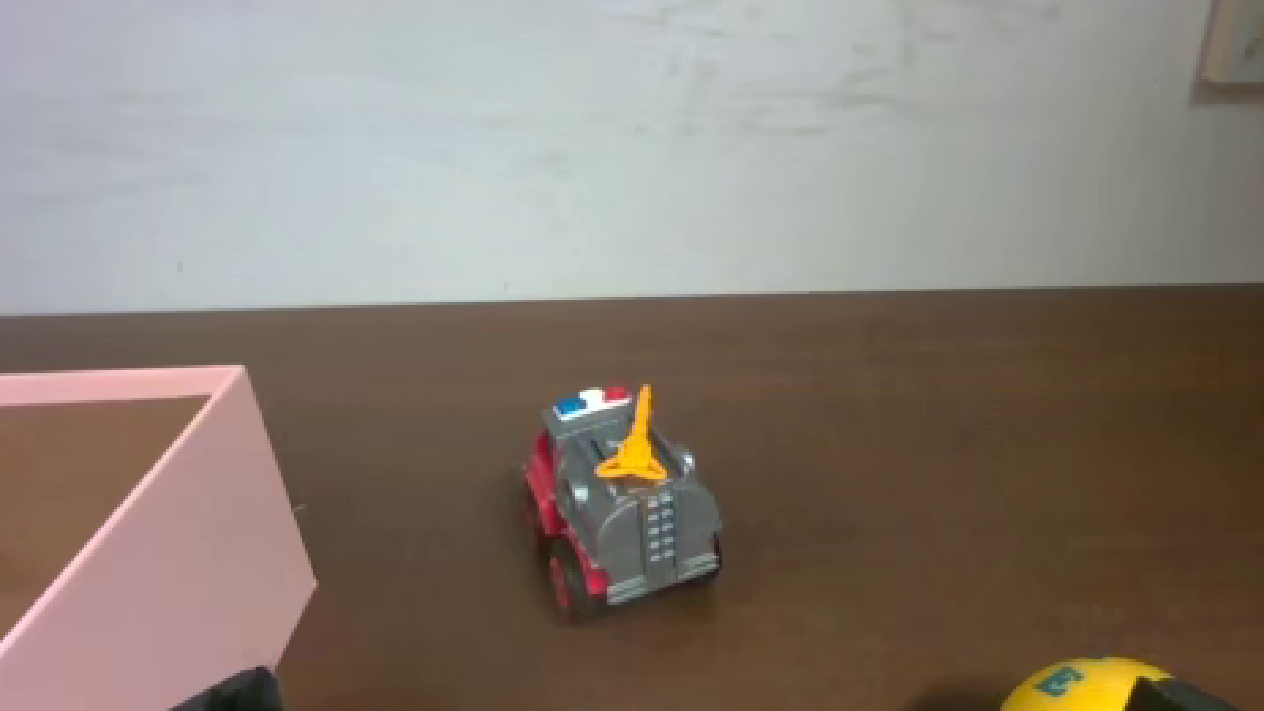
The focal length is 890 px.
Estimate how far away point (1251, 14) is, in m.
0.530
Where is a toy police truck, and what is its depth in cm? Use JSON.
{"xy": [622, 505], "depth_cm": 31.2}
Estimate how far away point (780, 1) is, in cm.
53.4
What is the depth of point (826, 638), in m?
0.341
